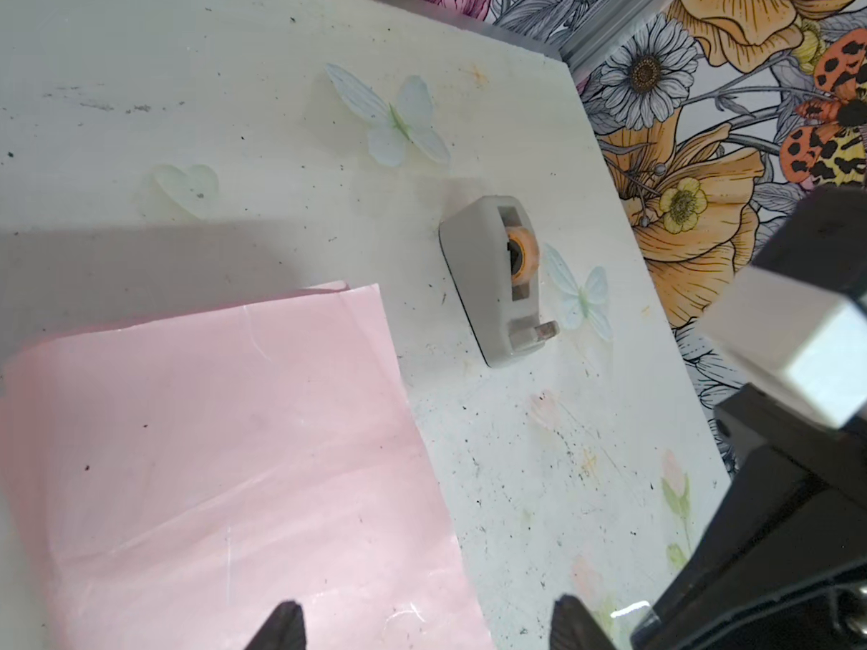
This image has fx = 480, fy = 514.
From the image, the width of the small grey tape dispenser is estimated at 2.6 inches.
The paper has a depth from the camera of 6.8 inches.
The small grey tape dispenser appears at a camera distance of 14.1 inches.
